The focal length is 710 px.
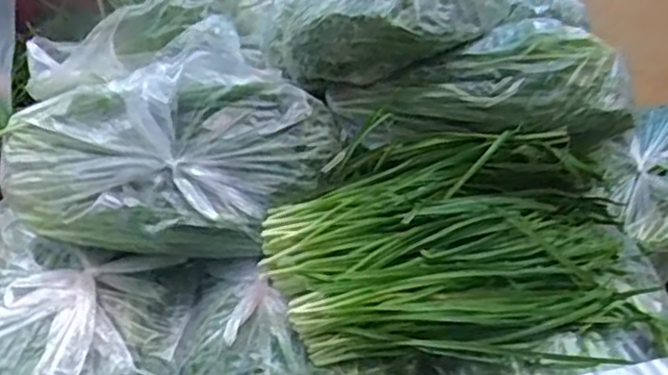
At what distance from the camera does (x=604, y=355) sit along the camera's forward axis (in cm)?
82.3

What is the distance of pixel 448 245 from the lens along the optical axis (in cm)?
89.1

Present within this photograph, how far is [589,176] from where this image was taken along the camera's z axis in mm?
979

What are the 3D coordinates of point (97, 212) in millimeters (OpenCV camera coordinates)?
(-298, 31, 890)

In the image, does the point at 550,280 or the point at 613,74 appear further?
the point at 613,74

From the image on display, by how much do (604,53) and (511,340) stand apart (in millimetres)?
443

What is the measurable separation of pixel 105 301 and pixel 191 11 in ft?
2.05

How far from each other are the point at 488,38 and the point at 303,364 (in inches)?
20.76

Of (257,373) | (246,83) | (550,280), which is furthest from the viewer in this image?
(246,83)

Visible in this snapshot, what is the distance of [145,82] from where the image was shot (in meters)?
0.91

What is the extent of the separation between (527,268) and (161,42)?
81.8 cm

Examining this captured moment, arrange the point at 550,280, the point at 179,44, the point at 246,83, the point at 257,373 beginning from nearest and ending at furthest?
1. the point at 257,373
2. the point at 550,280
3. the point at 246,83
4. the point at 179,44

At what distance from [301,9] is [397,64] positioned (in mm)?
161

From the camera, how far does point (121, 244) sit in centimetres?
92.8

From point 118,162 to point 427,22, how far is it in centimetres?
45.9

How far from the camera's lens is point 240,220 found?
0.92 metres

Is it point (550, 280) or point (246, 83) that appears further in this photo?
point (246, 83)

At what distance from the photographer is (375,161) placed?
39.02 inches

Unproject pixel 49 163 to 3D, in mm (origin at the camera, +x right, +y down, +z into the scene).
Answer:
(-363, -30, 901)

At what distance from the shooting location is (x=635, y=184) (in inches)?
48.09

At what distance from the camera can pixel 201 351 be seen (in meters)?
0.85

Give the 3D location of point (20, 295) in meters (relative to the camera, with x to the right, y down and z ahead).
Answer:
(-0.403, 0.139, 0.903)

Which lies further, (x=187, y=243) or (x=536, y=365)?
(x=187, y=243)
